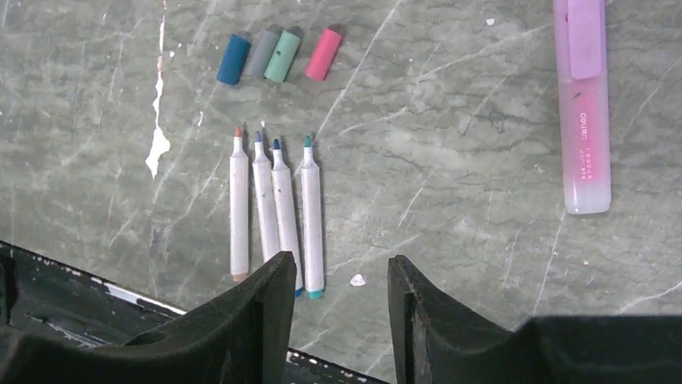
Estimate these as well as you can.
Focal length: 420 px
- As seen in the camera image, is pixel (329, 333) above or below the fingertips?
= below
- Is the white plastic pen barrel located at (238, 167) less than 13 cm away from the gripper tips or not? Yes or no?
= no
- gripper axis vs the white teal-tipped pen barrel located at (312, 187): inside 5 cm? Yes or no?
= no
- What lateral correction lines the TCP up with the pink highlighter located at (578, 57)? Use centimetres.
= right: 11.8
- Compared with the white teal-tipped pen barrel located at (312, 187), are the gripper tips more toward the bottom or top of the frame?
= bottom
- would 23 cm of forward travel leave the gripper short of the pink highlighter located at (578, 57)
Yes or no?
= no
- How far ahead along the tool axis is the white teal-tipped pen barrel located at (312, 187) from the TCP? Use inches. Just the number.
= 4.3
